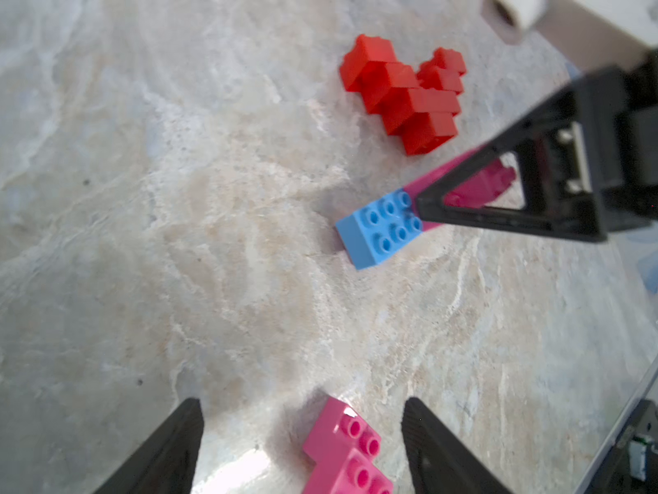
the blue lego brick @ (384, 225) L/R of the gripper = Right.
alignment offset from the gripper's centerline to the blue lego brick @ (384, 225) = Right by 4.8cm / up by 2.6cm.
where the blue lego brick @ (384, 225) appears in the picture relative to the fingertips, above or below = Above.
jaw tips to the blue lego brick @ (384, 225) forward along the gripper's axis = 9.2cm.
